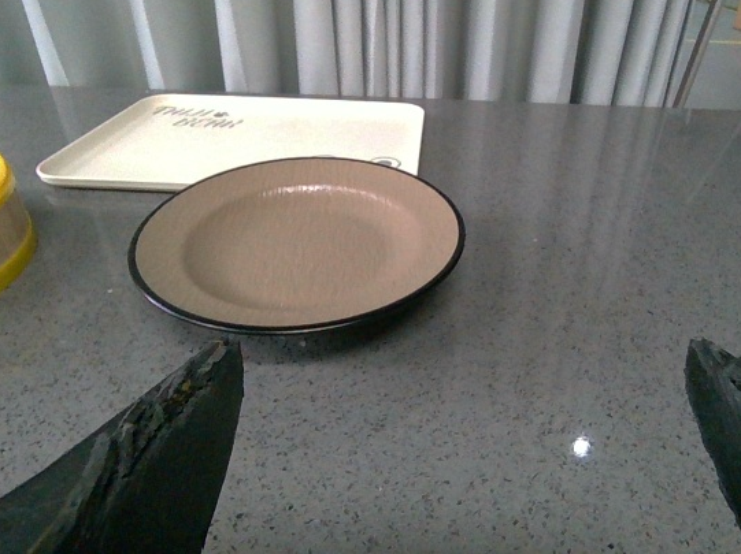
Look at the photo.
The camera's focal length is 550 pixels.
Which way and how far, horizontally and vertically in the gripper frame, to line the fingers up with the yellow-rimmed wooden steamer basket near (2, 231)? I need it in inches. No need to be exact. 12 inches to the left, 5 inches down
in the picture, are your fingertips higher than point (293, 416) yes
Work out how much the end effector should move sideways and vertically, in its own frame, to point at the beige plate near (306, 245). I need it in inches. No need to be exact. 3 inches to the left, 5 inches down
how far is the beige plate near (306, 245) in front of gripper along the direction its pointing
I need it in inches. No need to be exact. ~10 inches
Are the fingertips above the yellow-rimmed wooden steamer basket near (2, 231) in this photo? no
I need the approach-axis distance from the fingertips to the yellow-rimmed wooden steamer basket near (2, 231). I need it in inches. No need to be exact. ~10 inches
